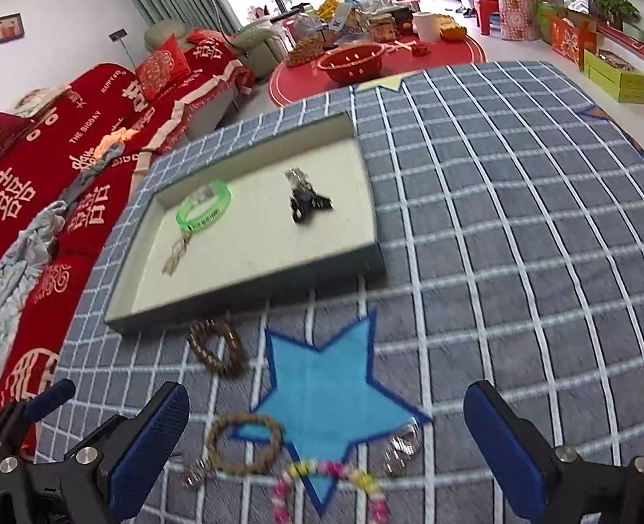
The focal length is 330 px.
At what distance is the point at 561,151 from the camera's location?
0.247 meters

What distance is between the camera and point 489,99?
336 mm

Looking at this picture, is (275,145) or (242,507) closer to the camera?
(242,507)

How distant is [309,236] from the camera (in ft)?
0.944

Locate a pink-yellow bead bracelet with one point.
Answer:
(332,509)

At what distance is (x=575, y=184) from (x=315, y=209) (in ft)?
0.803

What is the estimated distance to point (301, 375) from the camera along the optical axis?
0.214 meters

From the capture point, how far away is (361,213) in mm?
284

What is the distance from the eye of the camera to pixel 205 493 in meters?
0.180

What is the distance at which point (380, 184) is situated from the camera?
0.302m

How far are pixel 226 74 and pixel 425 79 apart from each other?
1876 millimetres

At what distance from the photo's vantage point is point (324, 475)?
0.166 meters

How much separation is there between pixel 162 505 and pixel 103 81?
241.7 cm

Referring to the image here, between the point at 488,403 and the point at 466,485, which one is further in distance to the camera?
the point at 466,485

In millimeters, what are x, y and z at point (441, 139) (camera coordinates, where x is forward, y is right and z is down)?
(314, 124, -131)

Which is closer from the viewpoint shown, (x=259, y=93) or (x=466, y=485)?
(x=466, y=485)

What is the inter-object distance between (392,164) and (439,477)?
27.5 centimetres

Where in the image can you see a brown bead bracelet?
(217,349)

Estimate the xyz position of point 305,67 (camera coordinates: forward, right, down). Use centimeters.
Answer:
(99.5, -5.8, -67.5)
